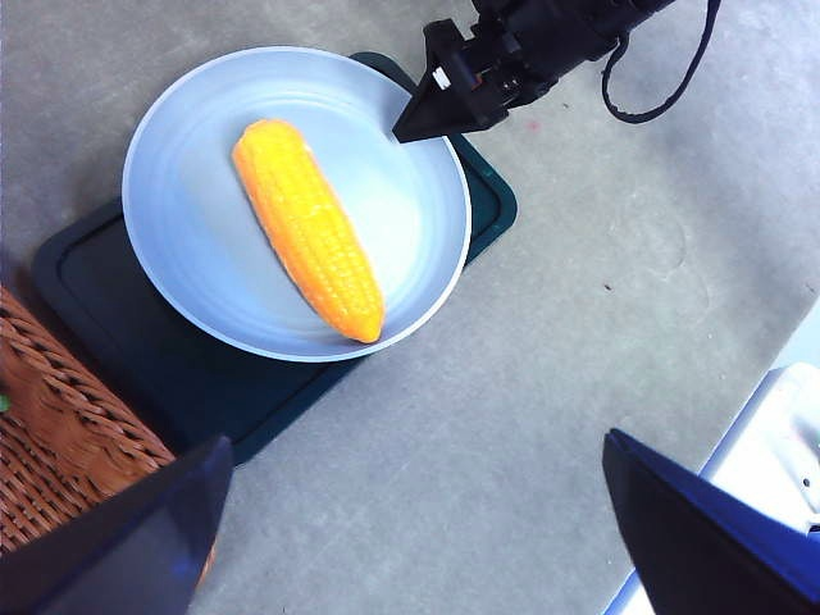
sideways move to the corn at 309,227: left by 0.063 meters
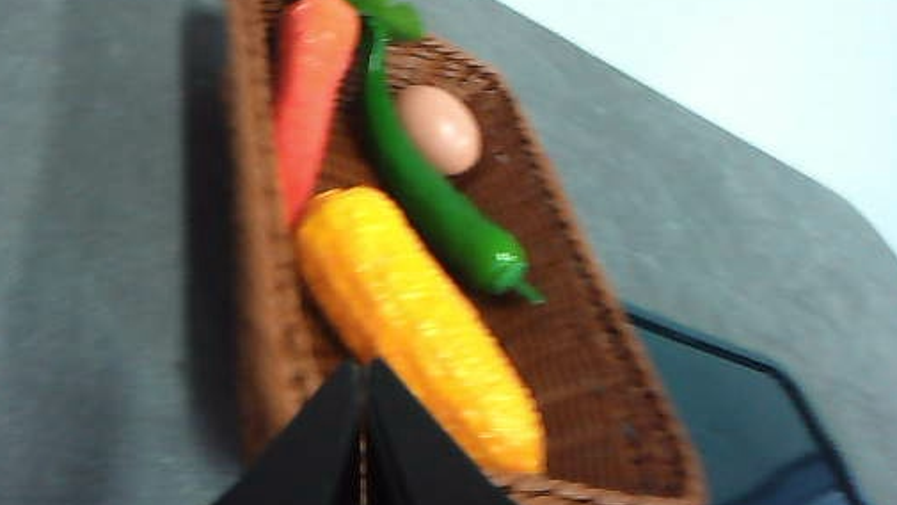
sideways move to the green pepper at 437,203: right by 0.037 meters
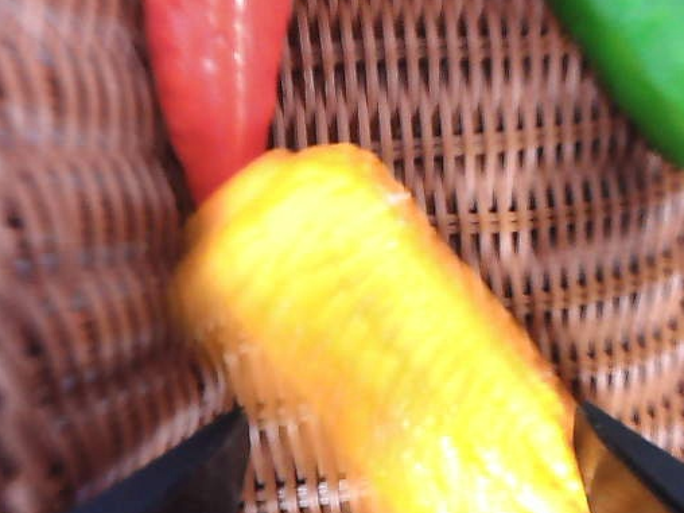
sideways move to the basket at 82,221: left by 0.061 meters
